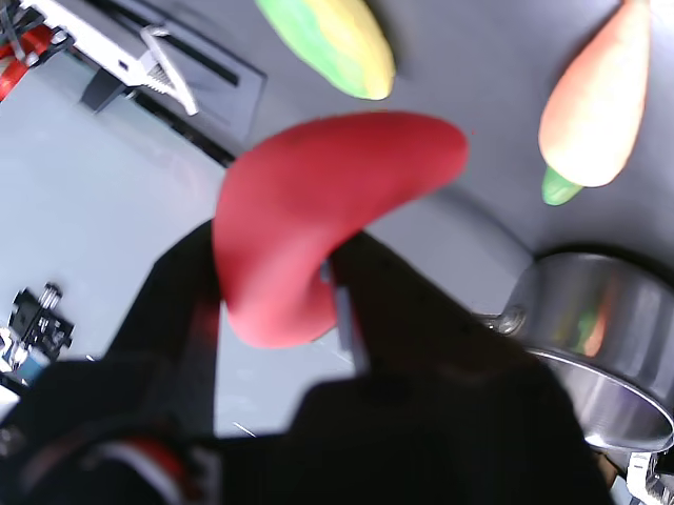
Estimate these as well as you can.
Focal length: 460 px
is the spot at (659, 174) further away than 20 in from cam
no
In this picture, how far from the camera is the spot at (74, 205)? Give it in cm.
49.4 cm
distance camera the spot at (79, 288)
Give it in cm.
48.7 cm
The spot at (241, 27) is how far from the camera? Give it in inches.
13.2 in
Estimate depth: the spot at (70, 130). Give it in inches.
19.6 in
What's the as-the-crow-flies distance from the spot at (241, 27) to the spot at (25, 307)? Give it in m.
0.407 m
